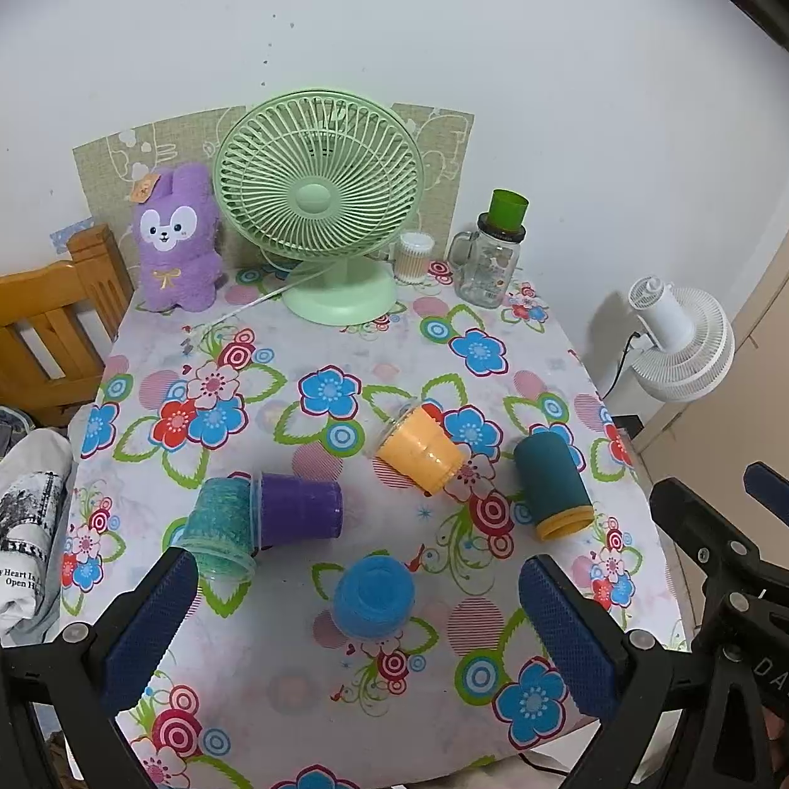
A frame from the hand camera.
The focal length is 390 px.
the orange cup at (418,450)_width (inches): 3
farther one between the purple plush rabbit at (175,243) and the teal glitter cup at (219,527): purple plush rabbit
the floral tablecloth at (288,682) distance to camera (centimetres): 29
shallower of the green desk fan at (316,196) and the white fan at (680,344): green desk fan
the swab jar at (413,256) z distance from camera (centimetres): 55
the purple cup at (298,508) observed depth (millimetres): 322
